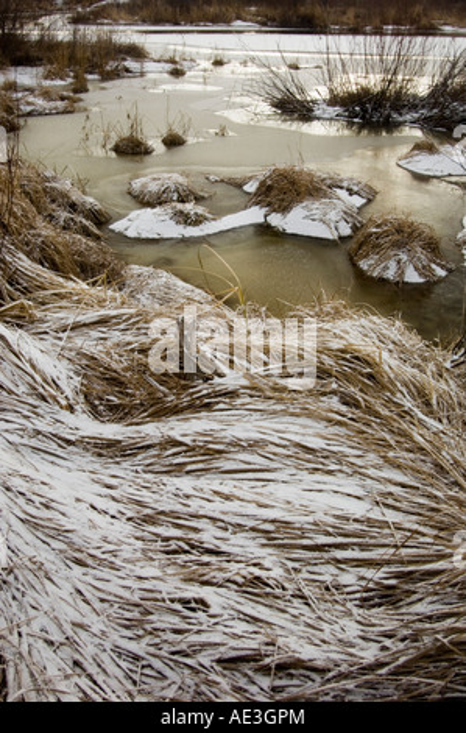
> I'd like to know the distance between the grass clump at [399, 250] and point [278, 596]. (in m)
That's roughly 2.63 metres.
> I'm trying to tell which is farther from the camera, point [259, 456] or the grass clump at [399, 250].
the grass clump at [399, 250]
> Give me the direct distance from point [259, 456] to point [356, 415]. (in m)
0.38 metres or so.
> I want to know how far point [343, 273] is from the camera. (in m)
Roughly 4.11 metres.
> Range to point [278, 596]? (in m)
It's about 2.03 metres away.
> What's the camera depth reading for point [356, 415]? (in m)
About 2.43 metres from the camera.
